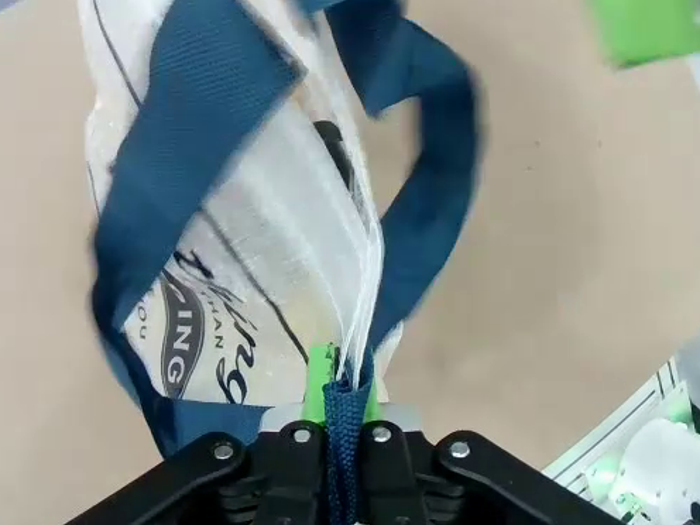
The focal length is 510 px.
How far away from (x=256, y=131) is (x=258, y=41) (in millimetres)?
21

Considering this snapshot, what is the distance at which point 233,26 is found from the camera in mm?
100

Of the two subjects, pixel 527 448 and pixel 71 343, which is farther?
pixel 527 448

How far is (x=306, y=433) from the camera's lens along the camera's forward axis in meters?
0.109

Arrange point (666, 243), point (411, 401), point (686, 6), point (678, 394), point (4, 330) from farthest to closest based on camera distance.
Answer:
1. point (678, 394)
2. point (666, 243)
3. point (411, 401)
4. point (4, 330)
5. point (686, 6)

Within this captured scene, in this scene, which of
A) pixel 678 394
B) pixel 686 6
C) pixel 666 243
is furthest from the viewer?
pixel 678 394

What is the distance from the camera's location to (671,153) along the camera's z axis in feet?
1.635

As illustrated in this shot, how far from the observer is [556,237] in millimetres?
456

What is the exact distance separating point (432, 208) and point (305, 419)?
15.3 centimetres

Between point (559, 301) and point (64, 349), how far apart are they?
43.4cm

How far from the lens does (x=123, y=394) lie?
36.2cm

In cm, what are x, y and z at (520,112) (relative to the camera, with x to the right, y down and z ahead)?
(15.9, -14.0, 44.6)

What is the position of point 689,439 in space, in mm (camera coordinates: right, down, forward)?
(474, 251, 576)

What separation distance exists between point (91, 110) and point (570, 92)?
17.31 inches

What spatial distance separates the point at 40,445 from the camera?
344mm

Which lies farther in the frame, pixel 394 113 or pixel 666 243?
pixel 666 243

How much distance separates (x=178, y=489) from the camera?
91 millimetres

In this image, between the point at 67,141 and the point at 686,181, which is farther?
the point at 686,181

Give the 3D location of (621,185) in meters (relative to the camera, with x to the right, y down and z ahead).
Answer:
(0.282, -0.079, 0.477)

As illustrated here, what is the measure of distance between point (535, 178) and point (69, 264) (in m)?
0.406

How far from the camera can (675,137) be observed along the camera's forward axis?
501 millimetres

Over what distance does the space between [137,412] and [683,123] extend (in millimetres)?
646

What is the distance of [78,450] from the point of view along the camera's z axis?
352mm
